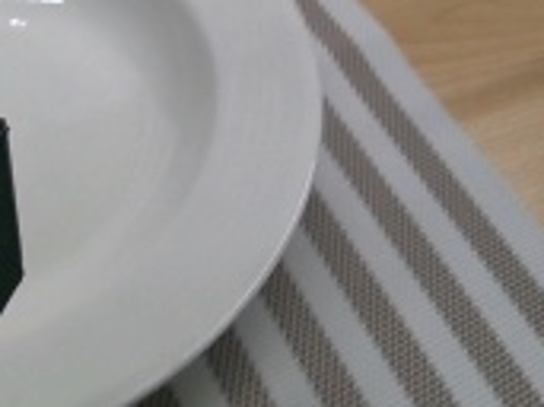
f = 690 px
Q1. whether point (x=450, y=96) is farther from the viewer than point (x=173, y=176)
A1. yes

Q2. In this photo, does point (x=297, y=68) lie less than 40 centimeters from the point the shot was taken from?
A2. yes

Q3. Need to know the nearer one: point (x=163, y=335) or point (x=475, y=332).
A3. point (x=163, y=335)

